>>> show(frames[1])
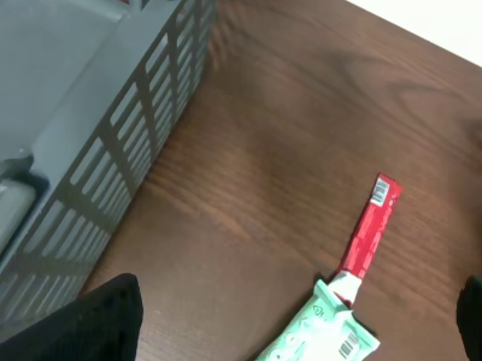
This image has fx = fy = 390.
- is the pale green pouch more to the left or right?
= right
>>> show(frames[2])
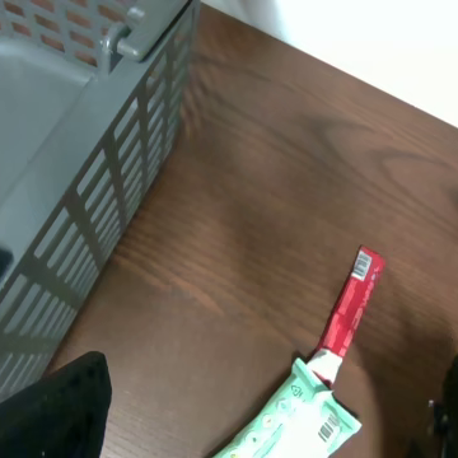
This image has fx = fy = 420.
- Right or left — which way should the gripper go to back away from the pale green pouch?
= left
